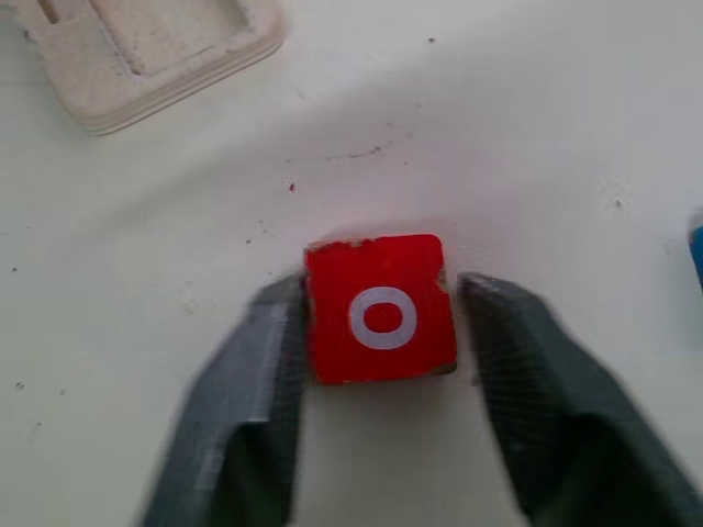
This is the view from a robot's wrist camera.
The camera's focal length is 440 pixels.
Q: Pixel column 115, row 344 is how far from the camera?
(1) 9.8 cm
(2) 3.5 cm
(3) 5.8 cm
A: (1) 9.8 cm
Q: What's the range from the camera to pixel column 211, row 82?
(1) 46.9 cm
(2) 5.6 cm
(3) 23.0 cm
(4) 11.3 cm
A: (4) 11.3 cm
Q: depth of pixel column 410, row 493
(1) 15.5 cm
(2) 8.1 cm
(3) 29.8 cm
A: (2) 8.1 cm
